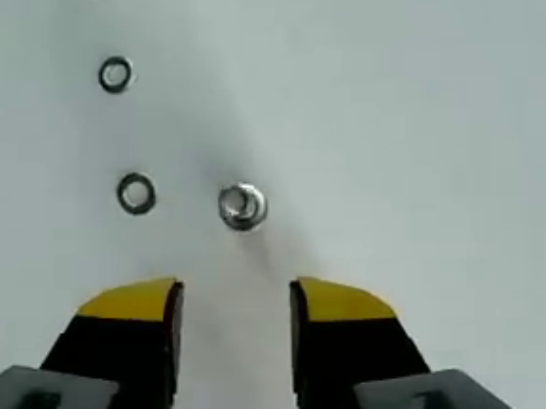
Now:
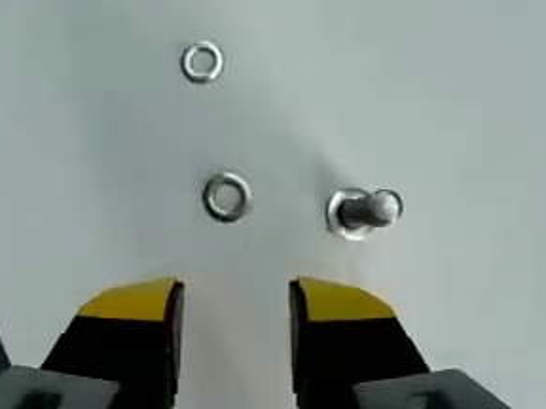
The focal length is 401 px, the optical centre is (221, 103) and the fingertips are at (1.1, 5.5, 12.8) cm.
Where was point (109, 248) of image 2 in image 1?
[47, 241]
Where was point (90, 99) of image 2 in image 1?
[26, 109]
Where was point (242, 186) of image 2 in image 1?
[150, 182]
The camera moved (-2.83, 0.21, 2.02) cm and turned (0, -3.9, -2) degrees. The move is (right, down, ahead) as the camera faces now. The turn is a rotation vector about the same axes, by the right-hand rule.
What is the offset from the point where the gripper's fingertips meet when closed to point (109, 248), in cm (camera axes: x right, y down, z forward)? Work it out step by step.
In image 1: (47, 241)
Lens distortion: too large to triangulate
Estimated depth ≈ 15.8 cm
Right of the camera ≈ -4.8 cm
Down from the camera ≈ 6.2 cm
Offset = (right, down, depth) - fingertips = (-4.8, 6.2, 15.8) - (1.1, 5.5, 12.8) = (-5.9, 0.7, 3.0) cm
If I closed now, would that point be between the fingertips? no
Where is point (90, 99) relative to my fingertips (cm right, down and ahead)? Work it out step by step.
In image 1: (26, 109)
Lens distortion: too large to triangulate
Estimated depth ≈ 18.0 cm
Right of the camera ≈ -6.1 cm
Down from the camera ≈ -0.2 cm
Offset = (right, down, depth) - fingertips = (-6.1, -0.2, 18.0) - (1.1, 5.5, 12.8) = (-7.2, -5.7, 5.2) cm
If I closed now, would that point be between the fingertips? no
